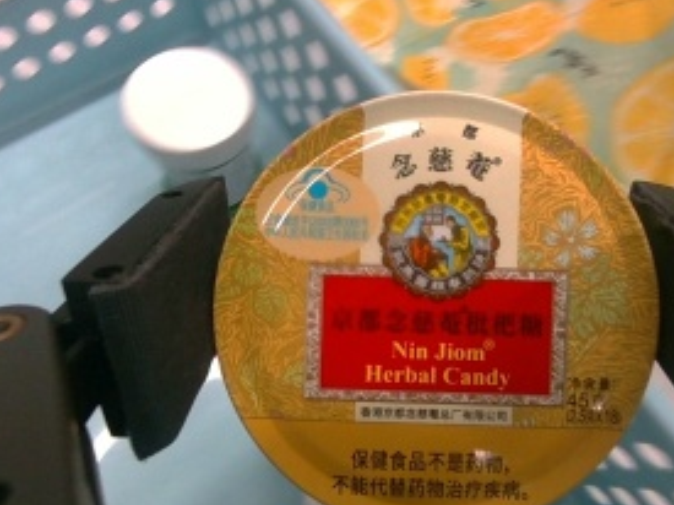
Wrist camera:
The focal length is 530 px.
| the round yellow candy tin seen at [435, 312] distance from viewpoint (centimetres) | 7.3 |
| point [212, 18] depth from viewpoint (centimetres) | 23.5 |
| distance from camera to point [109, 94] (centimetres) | 24.3 |
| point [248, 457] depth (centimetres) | 19.1 |
